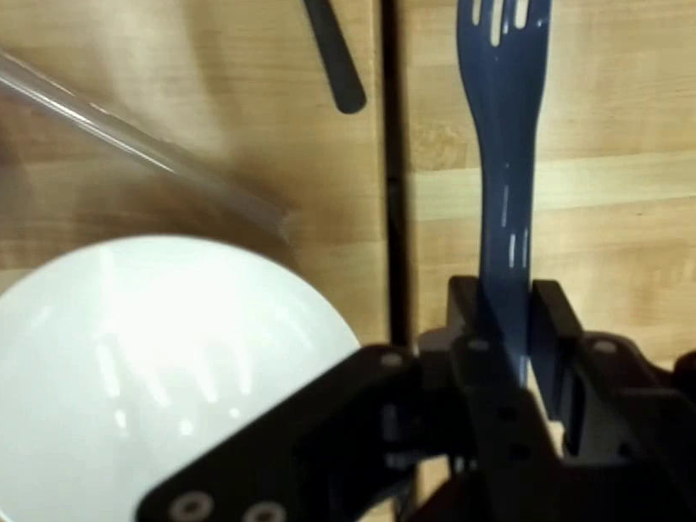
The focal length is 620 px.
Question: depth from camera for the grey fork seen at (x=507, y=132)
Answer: About 167 millimeters

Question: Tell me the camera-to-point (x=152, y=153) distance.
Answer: About 309 millimeters

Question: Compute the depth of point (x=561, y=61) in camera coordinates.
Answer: About 303 millimeters

